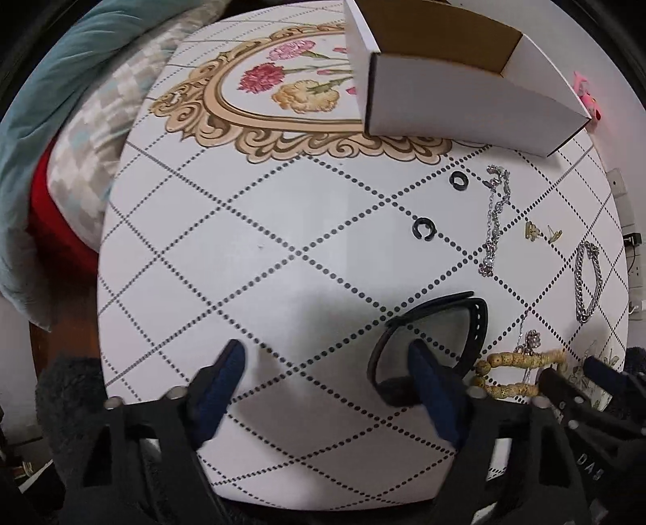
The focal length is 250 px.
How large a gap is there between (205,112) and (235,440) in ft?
0.861

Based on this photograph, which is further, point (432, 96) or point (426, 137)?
point (426, 137)

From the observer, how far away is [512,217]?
14.1 cm

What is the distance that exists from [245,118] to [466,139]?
6.84 inches

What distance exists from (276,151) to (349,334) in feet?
0.428

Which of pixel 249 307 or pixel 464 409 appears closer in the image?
pixel 464 409

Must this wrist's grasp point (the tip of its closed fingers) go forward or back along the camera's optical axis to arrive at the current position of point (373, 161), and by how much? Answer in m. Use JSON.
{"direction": "forward", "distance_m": 0.020}

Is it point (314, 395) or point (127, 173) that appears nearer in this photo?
point (314, 395)

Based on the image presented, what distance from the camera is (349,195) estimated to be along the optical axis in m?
0.149

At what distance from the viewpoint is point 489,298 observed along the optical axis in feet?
0.445

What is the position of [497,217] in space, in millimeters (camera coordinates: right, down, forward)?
(122, -41, 142)

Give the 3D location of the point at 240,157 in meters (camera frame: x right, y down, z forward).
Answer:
(-0.061, -0.084, 0.157)

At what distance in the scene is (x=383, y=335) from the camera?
0.134 metres

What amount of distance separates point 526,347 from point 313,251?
0.166m

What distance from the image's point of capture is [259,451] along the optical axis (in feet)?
0.431

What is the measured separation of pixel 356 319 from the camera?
13.9 cm

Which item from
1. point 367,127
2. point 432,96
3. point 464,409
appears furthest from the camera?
point 367,127

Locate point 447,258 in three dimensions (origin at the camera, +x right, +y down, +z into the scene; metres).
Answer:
(0.076, -0.010, 0.140)

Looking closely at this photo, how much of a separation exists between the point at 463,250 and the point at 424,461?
0.146 metres

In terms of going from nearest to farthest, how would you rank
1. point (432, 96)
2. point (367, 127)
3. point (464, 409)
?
point (464, 409)
point (432, 96)
point (367, 127)

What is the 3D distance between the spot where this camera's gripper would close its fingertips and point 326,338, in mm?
9

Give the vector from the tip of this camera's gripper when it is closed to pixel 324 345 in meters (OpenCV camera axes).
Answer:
(0.000, 0.006, 0.008)

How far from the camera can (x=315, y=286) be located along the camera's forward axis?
0.143 metres

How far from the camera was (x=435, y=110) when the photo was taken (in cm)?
12.2

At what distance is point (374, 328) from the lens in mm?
138

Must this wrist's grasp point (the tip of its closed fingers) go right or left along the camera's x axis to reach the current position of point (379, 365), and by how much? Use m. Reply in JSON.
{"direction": "right", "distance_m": 0.032}

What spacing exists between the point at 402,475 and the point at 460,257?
0.155 m
